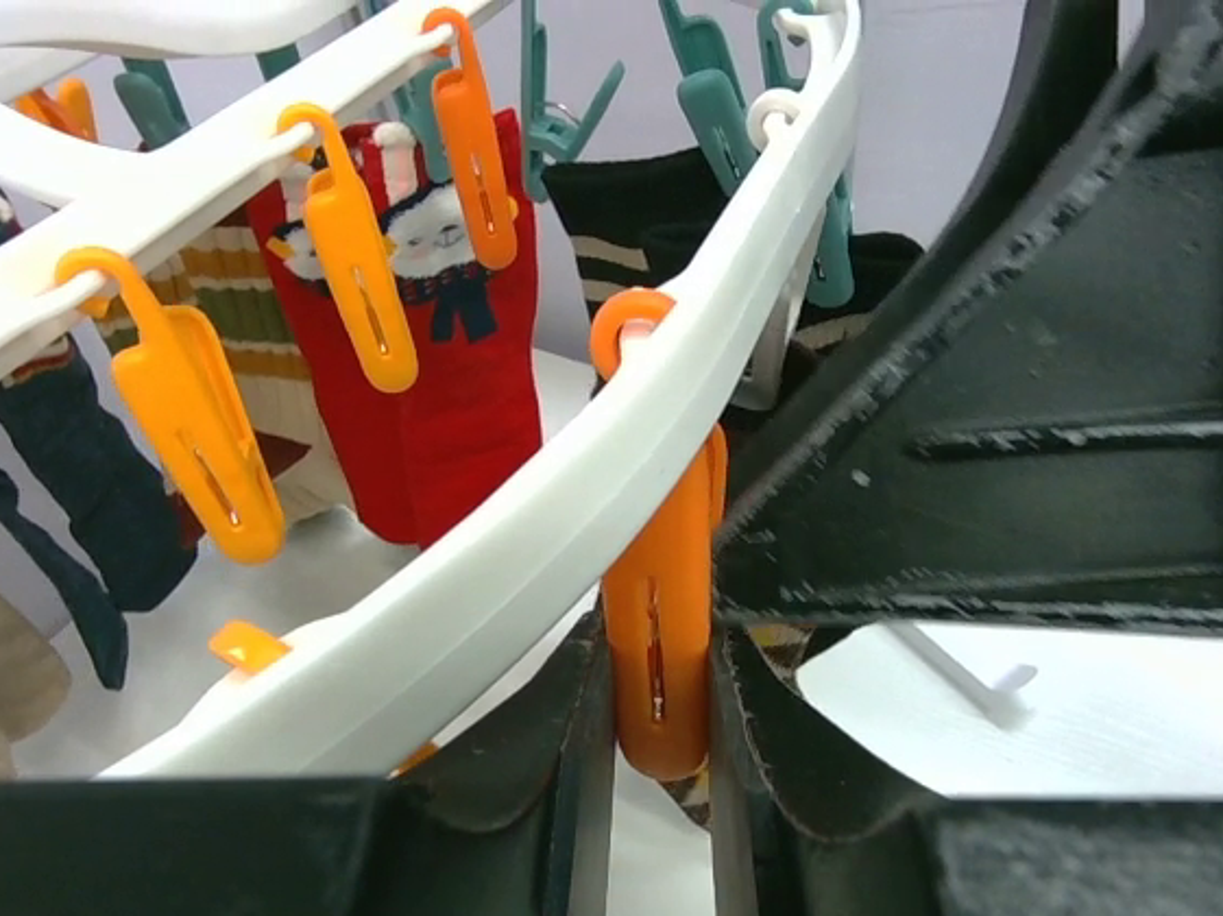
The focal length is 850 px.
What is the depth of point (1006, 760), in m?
0.482
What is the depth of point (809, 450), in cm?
10.9
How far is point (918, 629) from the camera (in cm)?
53.2
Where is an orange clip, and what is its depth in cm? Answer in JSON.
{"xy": [175, 382], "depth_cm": 15.8}
